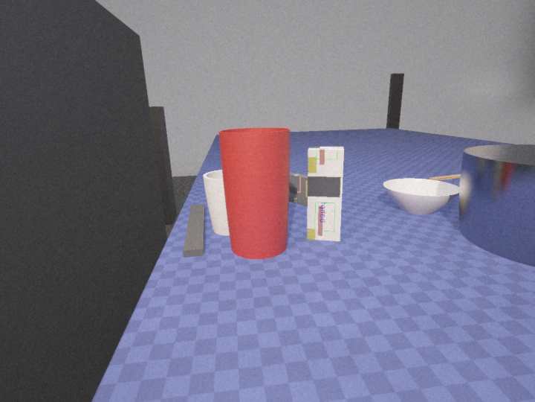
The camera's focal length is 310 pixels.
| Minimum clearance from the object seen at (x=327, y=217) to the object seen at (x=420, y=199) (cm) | 10.1 |
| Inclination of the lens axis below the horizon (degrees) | 17 |
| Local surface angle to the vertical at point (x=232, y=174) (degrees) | 1 |
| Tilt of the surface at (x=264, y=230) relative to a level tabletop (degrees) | 87 |
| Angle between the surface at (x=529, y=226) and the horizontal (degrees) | 83 |
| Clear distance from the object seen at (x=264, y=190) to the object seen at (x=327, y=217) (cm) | 2.1 |
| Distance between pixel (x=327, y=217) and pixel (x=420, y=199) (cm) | 13.4 |
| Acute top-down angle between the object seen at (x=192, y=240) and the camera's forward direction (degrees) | 10 |
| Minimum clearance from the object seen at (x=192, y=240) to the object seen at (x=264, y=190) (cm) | 2.7 |
